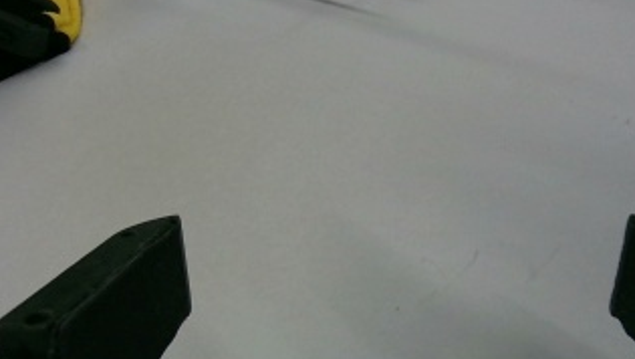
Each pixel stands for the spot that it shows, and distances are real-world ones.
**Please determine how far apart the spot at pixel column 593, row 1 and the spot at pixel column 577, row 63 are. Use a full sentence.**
From the spot at pixel column 593, row 1 to the spot at pixel column 577, row 63 it is 49 mm.

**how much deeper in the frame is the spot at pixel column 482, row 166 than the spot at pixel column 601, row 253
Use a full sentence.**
Measured from the camera, the spot at pixel column 482, row 166 sits behind the spot at pixel column 601, row 253 by 35 mm.

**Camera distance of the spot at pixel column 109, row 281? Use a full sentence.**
The spot at pixel column 109, row 281 is at a depth of 68 mm.

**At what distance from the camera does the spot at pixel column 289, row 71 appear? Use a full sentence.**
The camera's distance to the spot at pixel column 289, row 71 comes out to 239 mm.

